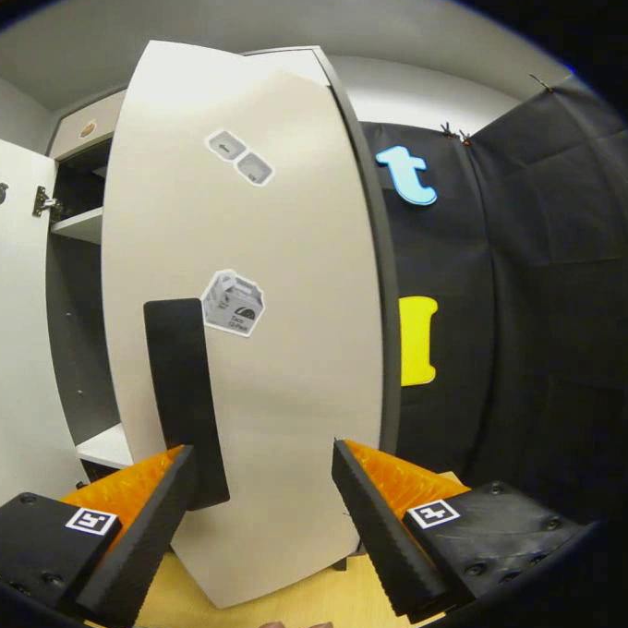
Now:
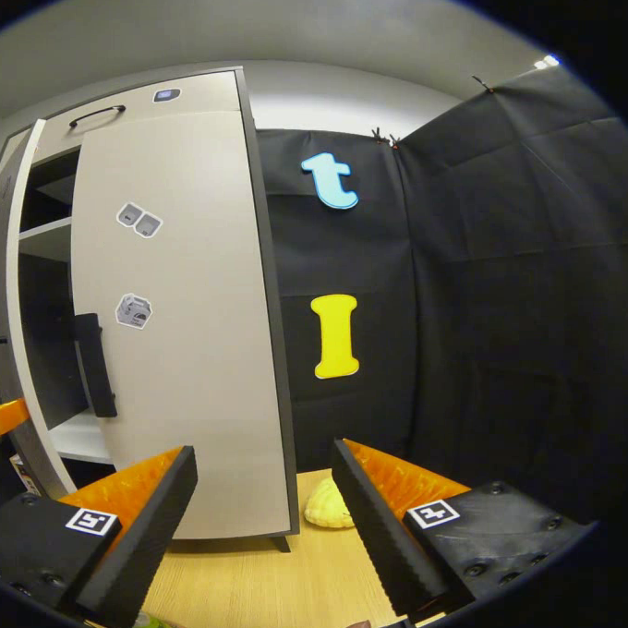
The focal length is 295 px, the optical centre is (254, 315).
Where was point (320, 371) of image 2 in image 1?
[401, 378]
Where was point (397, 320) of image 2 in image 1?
[476, 325]
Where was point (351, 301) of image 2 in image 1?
[432, 304]
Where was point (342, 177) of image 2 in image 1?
[418, 172]
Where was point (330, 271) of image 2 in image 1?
[410, 272]
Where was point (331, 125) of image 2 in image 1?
[399, 118]
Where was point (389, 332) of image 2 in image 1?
[467, 338]
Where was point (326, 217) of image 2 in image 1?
[405, 213]
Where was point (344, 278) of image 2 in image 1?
[425, 279]
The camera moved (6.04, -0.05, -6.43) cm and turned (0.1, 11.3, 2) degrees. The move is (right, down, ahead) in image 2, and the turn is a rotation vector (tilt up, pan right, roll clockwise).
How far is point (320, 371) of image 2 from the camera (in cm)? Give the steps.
In image 1: (401, 378)
Lens distortion: too large to triangulate
Depth by eye: about 100.9 cm
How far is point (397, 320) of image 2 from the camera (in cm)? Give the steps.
In image 1: (476, 325)
Lens distortion: too large to triangulate
Depth by eye: about 103.5 cm
